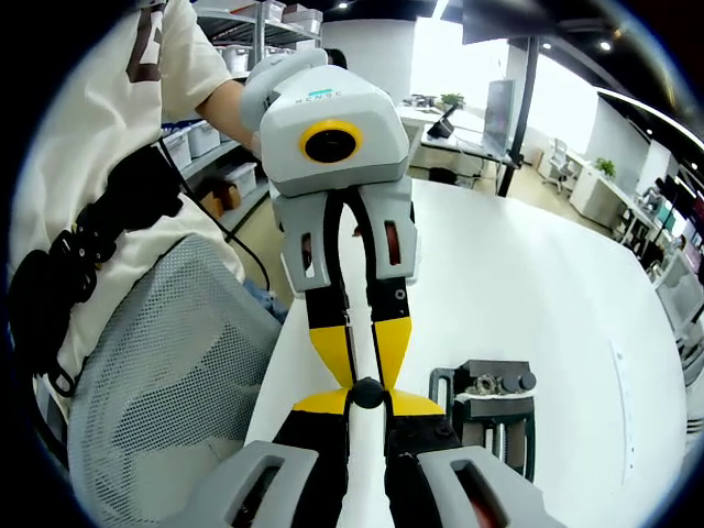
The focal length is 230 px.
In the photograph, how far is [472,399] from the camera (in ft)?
0.587

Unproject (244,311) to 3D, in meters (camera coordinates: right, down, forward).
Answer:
(-0.135, 0.039, 0.242)

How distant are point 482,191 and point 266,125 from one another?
0.637m

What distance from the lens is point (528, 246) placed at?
0.404 m

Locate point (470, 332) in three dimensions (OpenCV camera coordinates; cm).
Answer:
(14.2, 7.2, 27.6)

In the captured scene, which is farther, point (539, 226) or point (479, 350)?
point (539, 226)

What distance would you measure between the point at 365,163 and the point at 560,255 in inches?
21.18

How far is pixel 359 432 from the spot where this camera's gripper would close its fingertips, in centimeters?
11.9

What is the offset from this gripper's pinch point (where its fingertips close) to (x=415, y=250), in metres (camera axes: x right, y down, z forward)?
(0.026, -0.078, 0.003)

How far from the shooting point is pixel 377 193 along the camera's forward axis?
132 millimetres

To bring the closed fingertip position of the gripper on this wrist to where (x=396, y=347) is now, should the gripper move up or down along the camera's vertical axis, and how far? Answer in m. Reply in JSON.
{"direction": "up", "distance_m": 0.024}

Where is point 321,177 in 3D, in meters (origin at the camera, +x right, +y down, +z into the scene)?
(-0.022, -0.055, 0.117)

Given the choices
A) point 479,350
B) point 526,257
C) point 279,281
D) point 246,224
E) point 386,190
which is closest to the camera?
point 386,190

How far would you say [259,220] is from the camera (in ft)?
5.705

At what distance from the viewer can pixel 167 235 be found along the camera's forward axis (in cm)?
15.8

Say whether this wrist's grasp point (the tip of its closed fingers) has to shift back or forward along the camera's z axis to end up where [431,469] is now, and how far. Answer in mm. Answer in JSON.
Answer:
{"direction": "back", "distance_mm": 79}

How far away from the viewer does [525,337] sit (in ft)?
0.873

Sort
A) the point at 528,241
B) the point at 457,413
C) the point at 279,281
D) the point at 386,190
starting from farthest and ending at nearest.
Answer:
the point at 279,281 > the point at 528,241 > the point at 457,413 > the point at 386,190

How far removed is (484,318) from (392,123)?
287mm

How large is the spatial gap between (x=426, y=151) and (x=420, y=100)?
762mm

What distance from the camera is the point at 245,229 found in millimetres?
1673

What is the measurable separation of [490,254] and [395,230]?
1.080 feet

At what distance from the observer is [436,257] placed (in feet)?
1.212

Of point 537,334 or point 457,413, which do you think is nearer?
point 457,413

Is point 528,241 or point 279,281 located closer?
point 528,241

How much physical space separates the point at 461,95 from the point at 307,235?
3.331 metres

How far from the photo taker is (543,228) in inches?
18.16
